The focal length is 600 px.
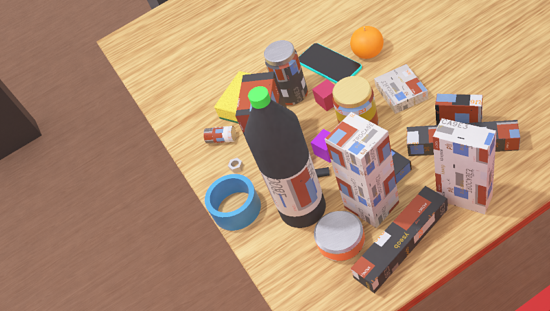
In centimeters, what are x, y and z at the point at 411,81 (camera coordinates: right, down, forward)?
(27.3, -14.7, 119.1)

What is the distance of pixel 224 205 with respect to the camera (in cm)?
115.3

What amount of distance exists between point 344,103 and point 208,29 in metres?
0.549

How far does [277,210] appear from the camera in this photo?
1.114 m

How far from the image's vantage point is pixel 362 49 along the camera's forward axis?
1.258 meters

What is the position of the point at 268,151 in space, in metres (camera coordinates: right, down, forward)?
(-0.010, -0.006, 0.904)

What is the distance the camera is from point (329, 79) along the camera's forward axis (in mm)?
1284

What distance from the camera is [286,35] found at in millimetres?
1413

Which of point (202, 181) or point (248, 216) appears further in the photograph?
point (202, 181)

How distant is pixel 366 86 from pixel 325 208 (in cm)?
23.9

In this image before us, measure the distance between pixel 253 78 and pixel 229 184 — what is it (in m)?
0.208

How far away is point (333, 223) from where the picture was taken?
40.40 inches

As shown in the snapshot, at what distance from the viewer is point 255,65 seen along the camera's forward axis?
54.16 inches

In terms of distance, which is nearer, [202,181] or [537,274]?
[202,181]

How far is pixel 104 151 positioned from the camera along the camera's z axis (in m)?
2.643

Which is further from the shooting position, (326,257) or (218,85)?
(218,85)

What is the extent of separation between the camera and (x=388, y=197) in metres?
1.016

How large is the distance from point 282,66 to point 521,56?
0.482 meters

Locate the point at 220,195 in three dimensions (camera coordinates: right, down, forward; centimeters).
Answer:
(-10.5, 7.7, 114.9)

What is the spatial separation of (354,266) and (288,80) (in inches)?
16.67

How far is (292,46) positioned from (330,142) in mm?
330

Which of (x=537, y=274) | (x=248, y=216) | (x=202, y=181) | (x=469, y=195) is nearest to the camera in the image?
(x=469, y=195)

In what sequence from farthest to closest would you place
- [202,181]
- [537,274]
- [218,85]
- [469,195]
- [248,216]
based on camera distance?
[537,274]
[218,85]
[202,181]
[248,216]
[469,195]
